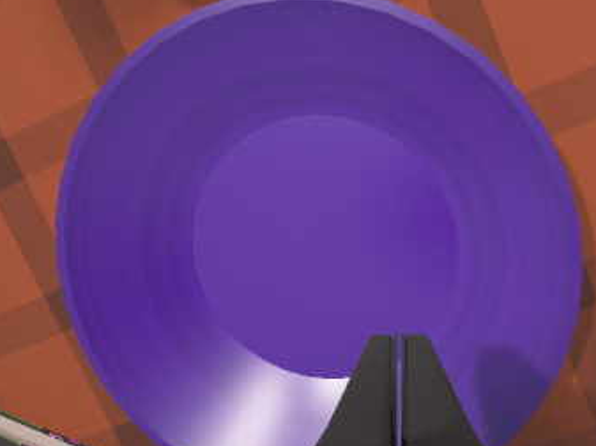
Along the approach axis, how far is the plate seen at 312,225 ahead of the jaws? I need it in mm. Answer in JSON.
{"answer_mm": 76}
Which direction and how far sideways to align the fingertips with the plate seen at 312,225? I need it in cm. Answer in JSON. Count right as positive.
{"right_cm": -2.8}
